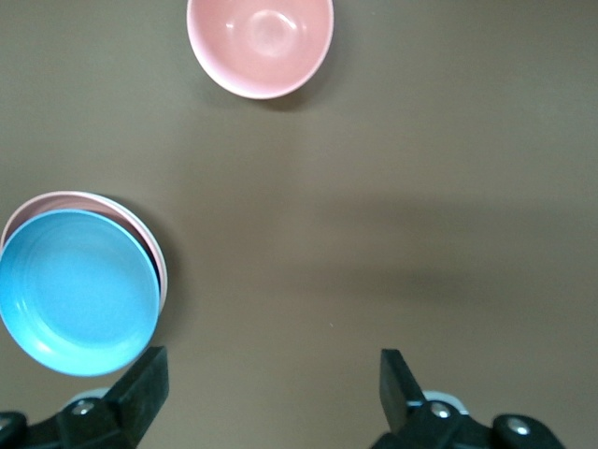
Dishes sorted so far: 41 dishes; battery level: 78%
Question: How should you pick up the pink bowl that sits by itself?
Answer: Grip it gently by the rim and keep it level as you lift.

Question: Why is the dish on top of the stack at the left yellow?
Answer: It isn't yellow; the dish on top at the left is blue.

Question: Please report the distance between the fingertips and the blue plate at (79, 291). Reply in plain English.
Answer: The separation between the fingertips and the blue plate at (79, 291) measures 14.8 inches.

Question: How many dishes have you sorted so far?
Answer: 41 dishes

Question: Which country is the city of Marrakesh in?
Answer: Marrakesh is in Morocco.

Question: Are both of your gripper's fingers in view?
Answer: Yes, both are.

